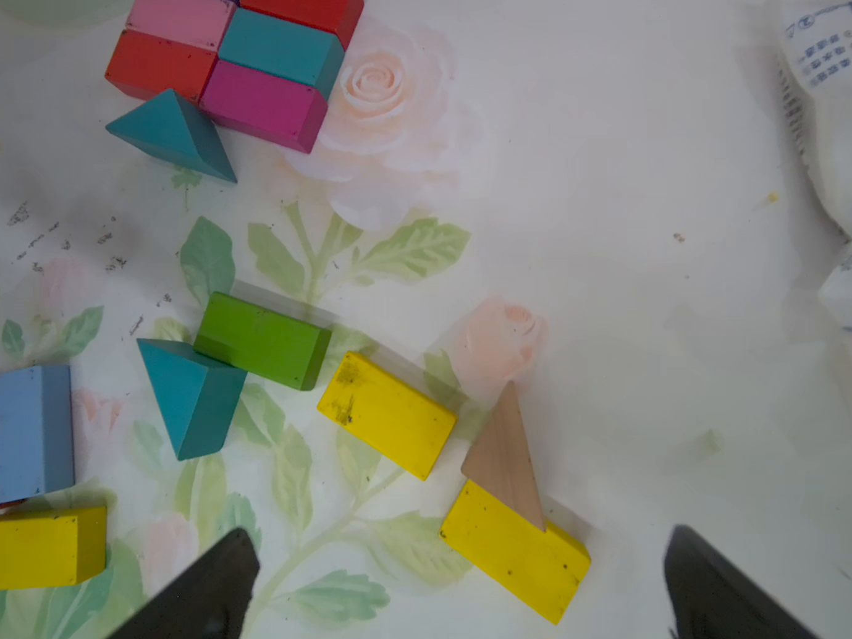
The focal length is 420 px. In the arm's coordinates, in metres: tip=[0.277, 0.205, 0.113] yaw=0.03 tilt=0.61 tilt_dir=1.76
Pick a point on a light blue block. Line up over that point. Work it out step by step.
Light blue block: at (30, 393)
Going straight down, the gripper lands at: (481, 469)
Error right in the image: about -0.232 m
Error up in the image: about 0.026 m
Image right, in the arm's axes = (cos(yaw), sin(yaw)) = (cos(0.03), sin(0.03)) = (1.000, 0.030)
Image up, in the arm's axes = (-sin(yaw), cos(yaw)) = (-0.030, 1.000)
Move = error right * image right + error up * image up = -0.232 * (1.000, 0.030) + 0.026 * (-0.030, 1.000) = (-0.233, 0.019) m
Target = tip + move = (0.277, 0.205) + (-0.233, 0.019) = (0.044, 0.224) m
Distance to move = sqrt((-0.233)^2 + 0.019^2) = 0.234 m
Lined up to begin with (within 0.02 m)? 0.234 >= 0.02, so no
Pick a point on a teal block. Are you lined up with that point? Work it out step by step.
Teal block: at (194, 382)
Going straight down, the gripper lands at: (481, 469)
Error right in the image: about -0.130 m
Error up in the image: about 0.032 m
Image right, in the arm's axes = (cos(yaw), sin(yaw)) = (cos(0.03), sin(0.03)) = (1.000, 0.030)
Image up, in the arm's axes = (-sin(yaw), cos(yaw)) = (-0.030, 1.000)
Move = error right * image right + error up * image up = -0.130 * (1.000, 0.030) + 0.032 * (-0.030, 1.000) = (-0.131, 0.028) m
Target = tip + move = (0.277, 0.205) + (-0.131, 0.028) = (0.146, 0.233) m
Distance to move = sqrt((-0.131)^2 + 0.028^2) = 0.134 m
Lined up (within 0.02 m)? 0.134 >= 0.02, so no
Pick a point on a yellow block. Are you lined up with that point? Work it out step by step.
Yellow block: at (396, 419)
Going straight down, the gripper lands at: (481, 469)
Error right in the image: about -0.041 m
Error up in the image: about 0.016 m
Image right, in the arm's axes = (cos(yaw), sin(yaw)) = (cos(0.03), sin(0.03)) = (1.000, 0.030)
Image up, in the arm's axes = (-sin(yaw), cos(yaw)) = (-0.030, 1.000)
Move = error right * image right + error up * image up = -0.041 * (1.000, 0.030) + 0.016 * (-0.030, 1.000) = (-0.041, 0.015) m
Target = tip + move = (0.277, 0.205) + (-0.041, 0.015) = (0.236, 0.220) m
Distance to move = sqrt((-0.041)^2 + 0.015^2) = 0.044 m
Lined up (within 0.02 m)? 0.044 >= 0.02, so no
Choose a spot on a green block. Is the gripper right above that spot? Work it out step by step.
Green block: at (248, 336)
Going straight down, the gripper lands at: (481, 469)
Error right in the image: about -0.115 m
Error up in the image: about 0.052 m
Image right, in the arm's axes = (cos(yaw), sin(yaw)) = (cos(0.03), sin(0.03)) = (1.000, 0.030)
Image up, in the arm's axes = (-sin(yaw), cos(yaw)) = (-0.030, 1.000)
Move = error right * image right + error up * image up = -0.115 * (1.000, 0.030) + 0.052 * (-0.030, 1.000) = (-0.117, 0.049) m
Target = tip + move = (0.277, 0.205) + (-0.117, 0.049) = (0.160, 0.254) m
Distance to move = sqrt((-0.117)^2 + 0.049^2) = 0.127 m
Lined up (within 0.02 m)? 0.127 >= 0.02, so no
